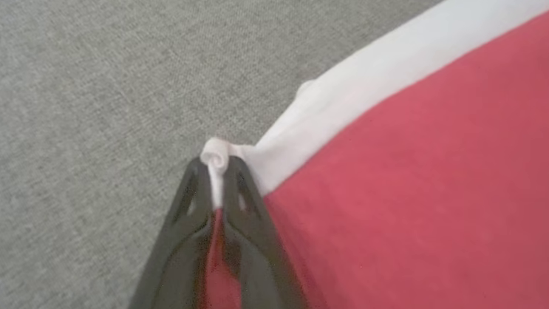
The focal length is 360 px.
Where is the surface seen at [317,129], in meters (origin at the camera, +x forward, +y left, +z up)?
(0.116, -0.013, 0.008)

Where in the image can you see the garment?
(482, 186)

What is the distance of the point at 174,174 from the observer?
4.13 inches

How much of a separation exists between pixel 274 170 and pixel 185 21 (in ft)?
0.23

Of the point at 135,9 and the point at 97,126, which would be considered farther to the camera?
the point at 135,9

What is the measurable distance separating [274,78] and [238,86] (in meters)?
0.01

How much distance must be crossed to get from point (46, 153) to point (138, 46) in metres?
0.05

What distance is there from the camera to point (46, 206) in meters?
0.09

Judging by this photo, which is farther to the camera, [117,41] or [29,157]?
[117,41]

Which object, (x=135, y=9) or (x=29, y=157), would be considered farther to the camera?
(x=135, y=9)

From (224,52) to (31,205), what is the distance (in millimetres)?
81

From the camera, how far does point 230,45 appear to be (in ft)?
0.43

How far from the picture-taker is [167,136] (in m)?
0.11

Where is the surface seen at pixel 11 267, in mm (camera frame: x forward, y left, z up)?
(84, 67, -30)

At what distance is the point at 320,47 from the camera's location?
0.14m

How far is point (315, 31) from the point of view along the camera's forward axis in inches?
5.67

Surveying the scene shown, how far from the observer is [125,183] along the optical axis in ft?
0.33

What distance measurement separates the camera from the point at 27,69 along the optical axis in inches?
4.35
